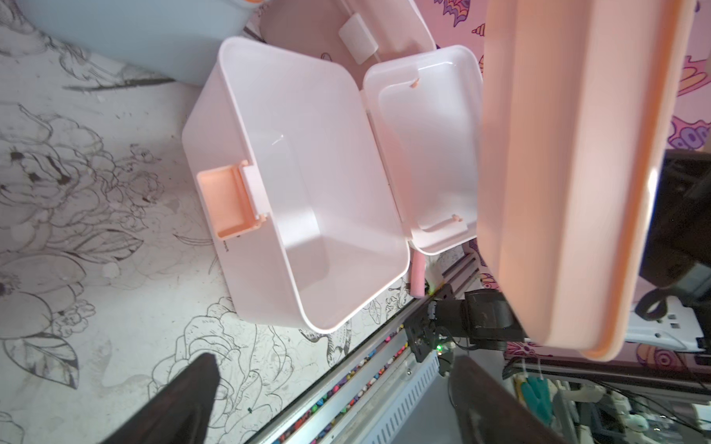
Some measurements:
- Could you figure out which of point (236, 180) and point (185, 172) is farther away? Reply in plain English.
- In terms of distance to the camera, between point (236, 180) and point (185, 172) the larger belongs to point (185, 172).
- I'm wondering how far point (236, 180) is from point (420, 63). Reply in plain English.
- A string stretched from point (420, 63) to point (236, 180) would measure 27.0 cm.
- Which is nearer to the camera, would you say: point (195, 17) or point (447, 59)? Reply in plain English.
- Checking point (195, 17) against point (447, 59), the one with less depth is point (195, 17).
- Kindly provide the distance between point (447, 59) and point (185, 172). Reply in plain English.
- Taking depth into account, point (447, 59) and point (185, 172) are 33.1 cm apart.
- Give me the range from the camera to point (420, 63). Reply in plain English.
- Point (420, 63) appears at a camera distance of 32.8 cm.
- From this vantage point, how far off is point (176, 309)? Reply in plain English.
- The camera sees point (176, 309) at a depth of 22.5 cm.
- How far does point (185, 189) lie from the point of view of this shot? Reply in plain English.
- The z-distance from the camera to point (185, 189) is 25.1 cm.
